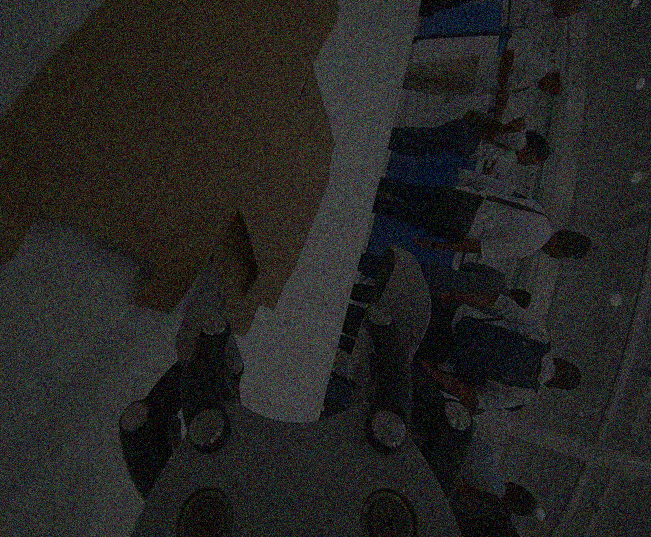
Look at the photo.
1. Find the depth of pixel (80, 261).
Approx. 8.8 centimetres
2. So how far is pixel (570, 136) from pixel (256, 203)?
Approx. 578.6 centimetres
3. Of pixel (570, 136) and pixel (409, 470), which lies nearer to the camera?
Pixel (409, 470)
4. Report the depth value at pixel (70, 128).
Approx. 7.2 centimetres
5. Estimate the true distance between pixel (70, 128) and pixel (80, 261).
Approx. 4.6 centimetres
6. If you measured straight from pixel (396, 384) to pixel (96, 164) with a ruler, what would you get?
Approx. 11.9 centimetres
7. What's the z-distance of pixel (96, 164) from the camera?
Approx. 8.0 centimetres
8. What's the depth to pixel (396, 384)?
Approx. 6.9 centimetres
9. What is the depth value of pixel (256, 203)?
Approx. 15.6 centimetres
